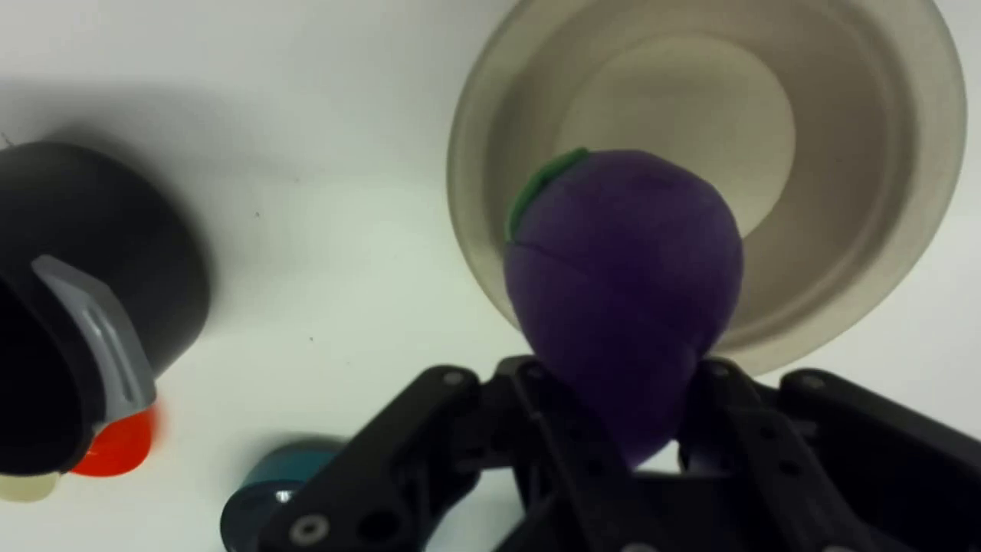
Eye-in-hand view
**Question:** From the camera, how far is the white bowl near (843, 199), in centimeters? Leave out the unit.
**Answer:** 18.8

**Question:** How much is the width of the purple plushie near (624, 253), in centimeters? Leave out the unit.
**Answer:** 5.9

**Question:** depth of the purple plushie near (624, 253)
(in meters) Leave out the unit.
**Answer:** 0.126

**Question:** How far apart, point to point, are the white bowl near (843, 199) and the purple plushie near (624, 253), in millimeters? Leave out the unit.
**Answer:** 109

